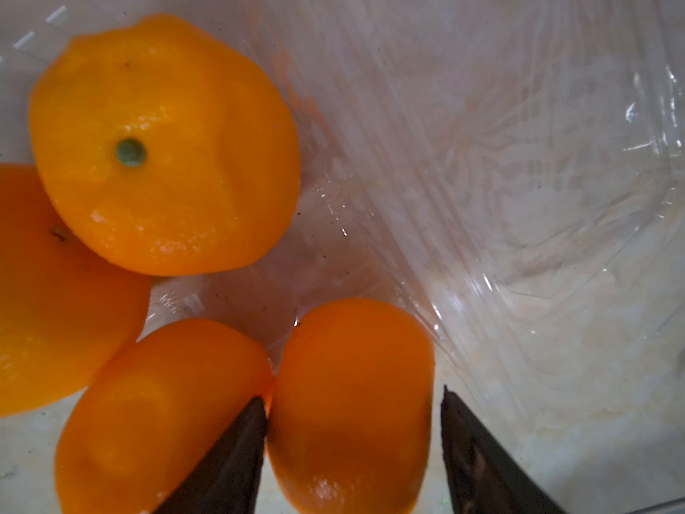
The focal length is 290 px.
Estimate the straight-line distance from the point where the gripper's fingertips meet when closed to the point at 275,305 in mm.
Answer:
73

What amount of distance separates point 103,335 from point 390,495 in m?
0.10

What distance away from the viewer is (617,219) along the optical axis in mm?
153

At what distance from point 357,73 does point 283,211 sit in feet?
0.24

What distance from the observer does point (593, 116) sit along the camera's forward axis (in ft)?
0.46

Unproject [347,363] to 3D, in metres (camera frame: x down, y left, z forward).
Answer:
(0.032, -0.002, 0.092)

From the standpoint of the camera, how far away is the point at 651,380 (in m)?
0.18

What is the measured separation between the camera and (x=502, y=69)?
0.436 feet

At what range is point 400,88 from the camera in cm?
13.2

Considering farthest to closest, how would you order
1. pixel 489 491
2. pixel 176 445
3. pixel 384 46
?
pixel 384 46
pixel 176 445
pixel 489 491

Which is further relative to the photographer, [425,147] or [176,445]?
[425,147]

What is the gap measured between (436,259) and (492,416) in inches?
4.12

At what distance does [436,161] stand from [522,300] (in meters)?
0.09

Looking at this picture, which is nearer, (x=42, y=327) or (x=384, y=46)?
(x=42, y=327)

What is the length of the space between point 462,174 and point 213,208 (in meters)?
0.12

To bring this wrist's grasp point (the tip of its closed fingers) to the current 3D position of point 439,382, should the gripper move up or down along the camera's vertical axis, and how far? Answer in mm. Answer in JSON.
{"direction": "down", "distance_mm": 20}

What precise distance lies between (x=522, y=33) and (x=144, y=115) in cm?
15.8

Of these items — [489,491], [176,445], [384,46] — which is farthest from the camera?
[384,46]

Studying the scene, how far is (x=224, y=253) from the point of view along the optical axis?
9.4cm

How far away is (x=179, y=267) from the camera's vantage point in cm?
9.4

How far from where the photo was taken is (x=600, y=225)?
15.3cm

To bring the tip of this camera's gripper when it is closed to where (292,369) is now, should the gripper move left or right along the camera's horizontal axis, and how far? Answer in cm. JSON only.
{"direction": "left", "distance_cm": 2.0}

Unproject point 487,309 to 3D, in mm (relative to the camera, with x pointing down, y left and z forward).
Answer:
(27, -82, 161)

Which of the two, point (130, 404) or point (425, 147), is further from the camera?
point (425, 147)

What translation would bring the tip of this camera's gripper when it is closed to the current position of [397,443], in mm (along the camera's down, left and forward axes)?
(2, -13, -11)

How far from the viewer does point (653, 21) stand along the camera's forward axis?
0.13m

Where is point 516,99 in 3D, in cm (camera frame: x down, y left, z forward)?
(-7.1, -8.5, 13.6)
